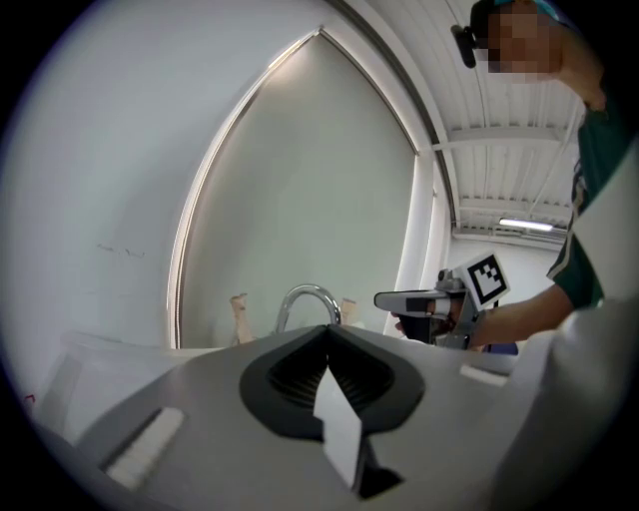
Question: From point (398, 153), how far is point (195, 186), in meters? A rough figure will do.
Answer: 1.51 m

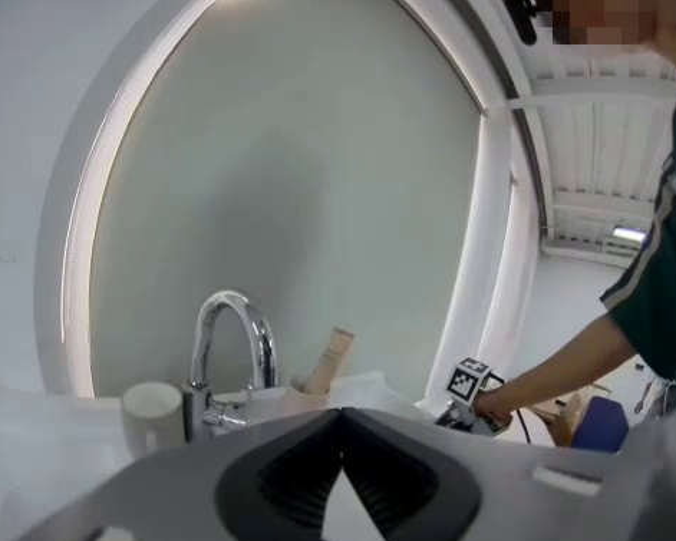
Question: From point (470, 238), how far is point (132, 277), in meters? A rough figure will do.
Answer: 1.55 m

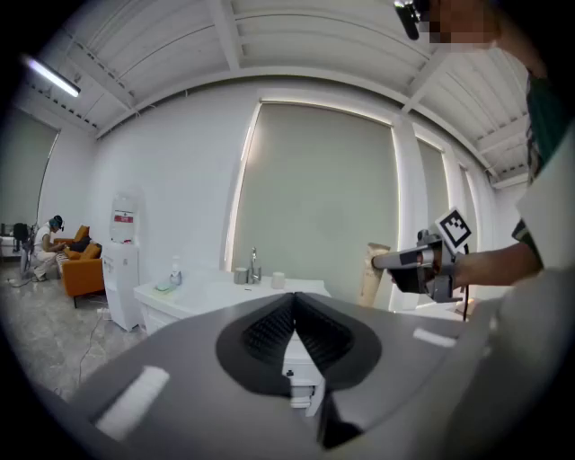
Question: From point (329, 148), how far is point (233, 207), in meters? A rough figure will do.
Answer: 1.03 m

